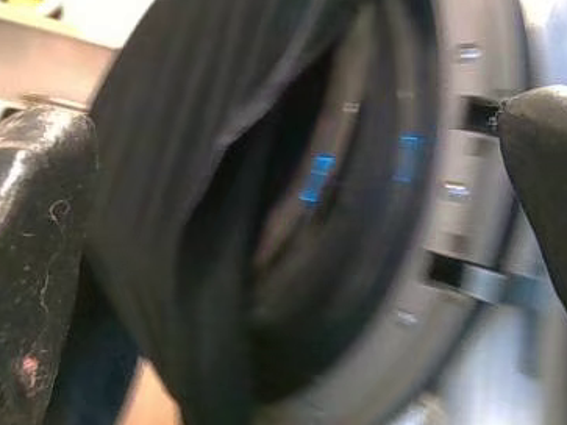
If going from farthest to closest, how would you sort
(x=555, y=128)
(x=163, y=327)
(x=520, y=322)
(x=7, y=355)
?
(x=163, y=327) → (x=520, y=322) → (x=555, y=128) → (x=7, y=355)

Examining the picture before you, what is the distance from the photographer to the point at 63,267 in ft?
0.255

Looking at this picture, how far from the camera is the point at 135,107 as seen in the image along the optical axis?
0.488 m

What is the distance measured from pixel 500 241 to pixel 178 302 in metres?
0.194

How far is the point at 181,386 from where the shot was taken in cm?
39.7

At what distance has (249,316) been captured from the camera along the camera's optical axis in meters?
0.384

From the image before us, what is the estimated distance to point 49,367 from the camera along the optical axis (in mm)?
76

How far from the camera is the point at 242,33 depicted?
1.333ft

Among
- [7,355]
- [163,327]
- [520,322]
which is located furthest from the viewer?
[163,327]

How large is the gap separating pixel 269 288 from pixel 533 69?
0.622ft

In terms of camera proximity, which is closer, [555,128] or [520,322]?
[555,128]

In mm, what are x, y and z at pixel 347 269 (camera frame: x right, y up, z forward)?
(38, -33, 381)

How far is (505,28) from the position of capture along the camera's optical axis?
0.329 m

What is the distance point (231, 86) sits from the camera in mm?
409

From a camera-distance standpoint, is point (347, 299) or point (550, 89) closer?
point (550, 89)

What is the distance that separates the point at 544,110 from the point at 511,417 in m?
0.259

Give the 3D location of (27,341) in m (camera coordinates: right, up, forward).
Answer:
(-0.028, -0.014, 0.069)

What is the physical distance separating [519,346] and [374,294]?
8.1 centimetres

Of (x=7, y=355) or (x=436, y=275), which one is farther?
(x=436, y=275)

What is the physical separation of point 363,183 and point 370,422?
13.3 cm

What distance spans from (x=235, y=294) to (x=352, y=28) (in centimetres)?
17.3

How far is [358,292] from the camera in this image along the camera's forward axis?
0.378m

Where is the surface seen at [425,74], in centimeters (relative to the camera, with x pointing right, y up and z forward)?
(8.1, 7.9, 35.6)
